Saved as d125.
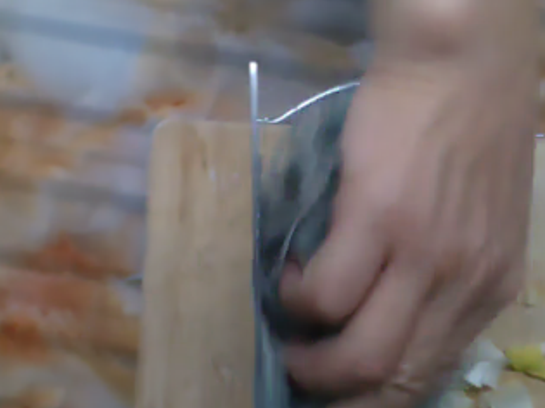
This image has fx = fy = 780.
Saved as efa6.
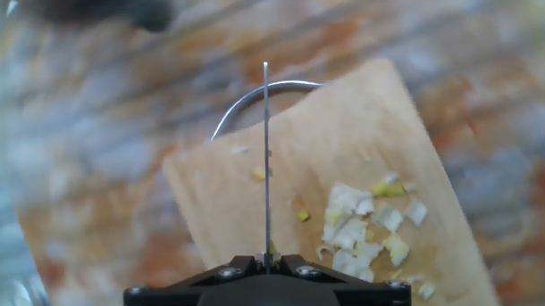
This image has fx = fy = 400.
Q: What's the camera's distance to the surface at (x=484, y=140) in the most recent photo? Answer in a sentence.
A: In camera coordinates, the surface at (x=484, y=140) in the most recent photo has a depth of 353 millimetres.
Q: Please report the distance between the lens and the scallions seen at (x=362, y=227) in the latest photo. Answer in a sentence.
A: The range from the camera to the scallions seen at (x=362, y=227) in the latest photo is 361 millimetres.
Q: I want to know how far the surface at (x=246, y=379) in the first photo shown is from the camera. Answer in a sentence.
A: Measured from the camera, the surface at (x=246, y=379) in the first photo shown is 378 millimetres away.
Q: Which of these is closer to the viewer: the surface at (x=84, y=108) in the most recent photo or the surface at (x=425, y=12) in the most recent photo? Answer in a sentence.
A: Between the surface at (x=84, y=108) in the most recent photo and the surface at (x=425, y=12) in the most recent photo, the lens is nearest to the surface at (x=425, y=12) in the most recent photo.
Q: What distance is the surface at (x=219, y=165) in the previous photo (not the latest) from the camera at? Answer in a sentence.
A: The distance between the lens and the surface at (x=219, y=165) in the previous photo (not the latest) is 374 millimetres.
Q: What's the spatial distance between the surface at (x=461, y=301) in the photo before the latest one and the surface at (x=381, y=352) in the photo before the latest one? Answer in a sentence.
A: In the real scene, the surface at (x=461, y=301) in the photo before the latest one and the surface at (x=381, y=352) in the photo before the latest one are separated by 34 millimetres, point to point.
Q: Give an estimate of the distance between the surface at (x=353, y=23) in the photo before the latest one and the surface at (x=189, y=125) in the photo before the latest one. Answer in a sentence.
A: The surface at (x=353, y=23) in the photo before the latest one and the surface at (x=189, y=125) in the photo before the latest one sit about 92 millimetres from each other.
